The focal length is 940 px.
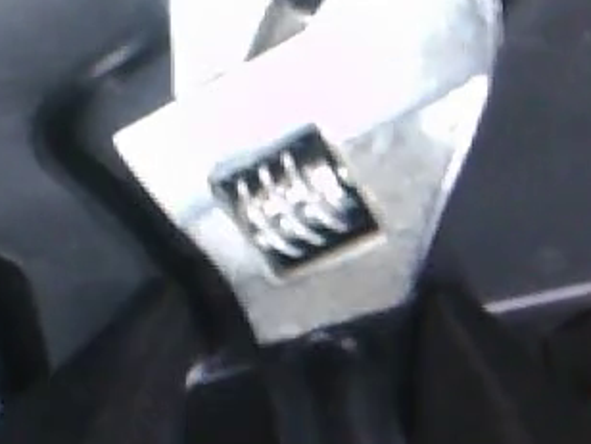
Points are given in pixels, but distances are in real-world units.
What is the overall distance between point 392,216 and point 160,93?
34mm

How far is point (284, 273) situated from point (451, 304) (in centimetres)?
2.3

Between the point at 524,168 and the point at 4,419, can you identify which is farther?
the point at 524,168

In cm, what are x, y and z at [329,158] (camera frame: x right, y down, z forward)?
(0.4, -0.8, 12.0)

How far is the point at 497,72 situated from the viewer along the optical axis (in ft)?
0.384

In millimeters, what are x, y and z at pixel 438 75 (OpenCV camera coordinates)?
(18, -18, 117)

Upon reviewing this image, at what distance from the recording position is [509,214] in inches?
4.79

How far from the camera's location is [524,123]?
11.9cm

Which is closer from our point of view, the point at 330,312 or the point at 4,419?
the point at 4,419

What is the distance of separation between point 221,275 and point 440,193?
30 mm

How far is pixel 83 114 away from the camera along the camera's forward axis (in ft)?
0.398

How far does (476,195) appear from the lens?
0.121 meters

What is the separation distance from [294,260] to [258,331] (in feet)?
0.036

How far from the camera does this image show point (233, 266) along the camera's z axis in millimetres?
125

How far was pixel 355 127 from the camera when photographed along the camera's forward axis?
11.9 cm

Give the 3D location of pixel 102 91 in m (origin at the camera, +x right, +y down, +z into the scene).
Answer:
(-0.025, -0.017, 0.121)

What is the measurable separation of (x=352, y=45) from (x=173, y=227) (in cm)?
3.4

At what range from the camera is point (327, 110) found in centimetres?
11.9

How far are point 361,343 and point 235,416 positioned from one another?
2.9 cm

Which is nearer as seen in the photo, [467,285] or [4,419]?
[4,419]

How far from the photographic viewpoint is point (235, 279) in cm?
12.5
